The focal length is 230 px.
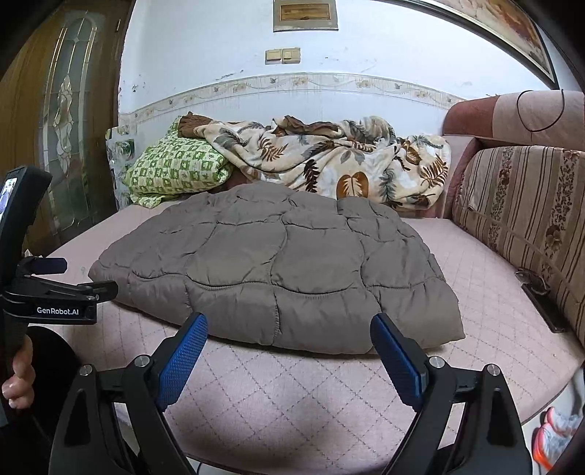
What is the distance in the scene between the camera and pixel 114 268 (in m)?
0.247

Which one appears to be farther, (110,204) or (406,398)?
(110,204)

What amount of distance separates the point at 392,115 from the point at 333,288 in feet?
3.359

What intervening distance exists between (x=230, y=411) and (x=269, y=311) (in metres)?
0.107

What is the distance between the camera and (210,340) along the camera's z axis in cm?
23.6

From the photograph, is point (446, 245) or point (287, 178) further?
point (287, 178)

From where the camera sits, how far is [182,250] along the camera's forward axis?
0.820 feet

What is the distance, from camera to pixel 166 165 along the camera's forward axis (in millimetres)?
718

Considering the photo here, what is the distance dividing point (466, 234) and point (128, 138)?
5.250 feet

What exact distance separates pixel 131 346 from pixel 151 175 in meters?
0.758

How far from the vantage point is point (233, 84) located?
0.867 metres

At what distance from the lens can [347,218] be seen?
32.0 centimetres

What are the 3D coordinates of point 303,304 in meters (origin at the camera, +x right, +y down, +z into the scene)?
(0.014, 0.048, 0.202)

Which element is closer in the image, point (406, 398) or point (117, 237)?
point (406, 398)

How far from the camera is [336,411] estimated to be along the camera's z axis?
16.5cm

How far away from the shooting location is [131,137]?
0.897 meters

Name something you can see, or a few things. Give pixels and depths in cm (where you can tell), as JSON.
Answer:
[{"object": "garment", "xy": [278, 267], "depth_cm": 22.7}, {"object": "bed", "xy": [285, 395], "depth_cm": 18.2}, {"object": "striped sofa cushion", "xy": [523, 208]}]

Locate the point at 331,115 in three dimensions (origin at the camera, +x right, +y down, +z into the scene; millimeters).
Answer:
(198, -628, 887)
